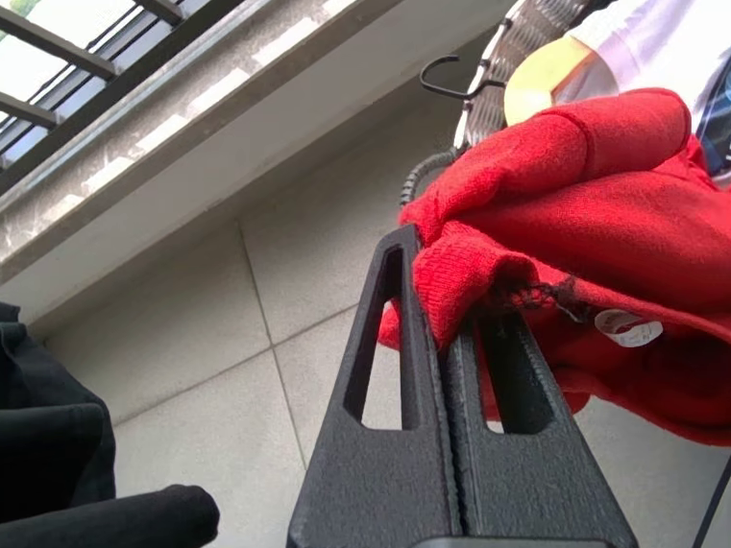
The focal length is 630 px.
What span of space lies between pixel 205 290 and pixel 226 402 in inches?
8.36

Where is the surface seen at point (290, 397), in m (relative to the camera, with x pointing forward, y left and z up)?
(1.030, 0.124, -0.205)

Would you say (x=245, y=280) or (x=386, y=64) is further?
(x=245, y=280)

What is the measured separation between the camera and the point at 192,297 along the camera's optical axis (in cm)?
117.2

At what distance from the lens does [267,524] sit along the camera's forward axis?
1.02 meters

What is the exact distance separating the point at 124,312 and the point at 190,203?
0.36m

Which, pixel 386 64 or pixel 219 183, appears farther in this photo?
pixel 219 183

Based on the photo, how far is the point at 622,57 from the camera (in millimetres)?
513

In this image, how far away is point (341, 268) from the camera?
1.01 metres

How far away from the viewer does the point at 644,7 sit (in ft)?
1.61

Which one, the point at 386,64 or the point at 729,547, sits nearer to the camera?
the point at 729,547

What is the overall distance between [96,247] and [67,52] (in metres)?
0.38

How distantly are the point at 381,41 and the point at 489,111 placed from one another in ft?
0.94

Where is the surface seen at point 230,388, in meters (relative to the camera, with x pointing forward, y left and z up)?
(1.096, 0.237, -0.201)

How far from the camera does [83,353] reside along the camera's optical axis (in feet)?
4.29

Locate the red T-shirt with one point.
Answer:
[652,235]

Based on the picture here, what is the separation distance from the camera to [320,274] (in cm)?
103.3

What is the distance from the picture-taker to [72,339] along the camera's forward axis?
1.33 metres
